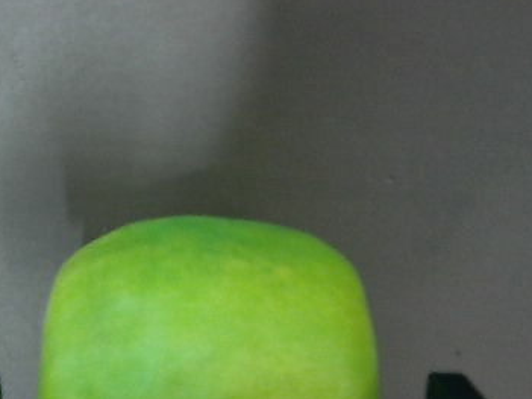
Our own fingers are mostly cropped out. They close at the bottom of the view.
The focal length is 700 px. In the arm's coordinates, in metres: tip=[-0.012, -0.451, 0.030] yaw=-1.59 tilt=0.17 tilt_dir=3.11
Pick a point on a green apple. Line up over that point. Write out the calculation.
Green apple: pixel (212, 349)
Spot straight below the gripper: (208, 310)
Gap right in the image: about -0.003 m
Gap up in the image: about 0.028 m (as if seen from straight overhead; perspective puts the point's pixel below the landing spot)
Image right, in the arm's axes = (cos(yaw), sin(yaw)) = (cos(-1.59), sin(-1.59)) = (-0.019, -1.000)
Image up, in the arm's axes = (-sin(yaw), cos(yaw)) = (1.000, -0.019)
Move = gap right * image right + gap up * image up = -0.003 * (-0.019, -1.000) + 0.028 * (1.000, -0.019) = (0.028, 0.002) m
Target = tip + move = (-0.012, -0.451) + (0.028, 0.002) = (0.016, -0.449) m
Length of the move = sqrt(0.028^2 + 0.002^2) = 0.028 m
Lined up already (within 0.02 m)? 0.028 >= 0.02, so no
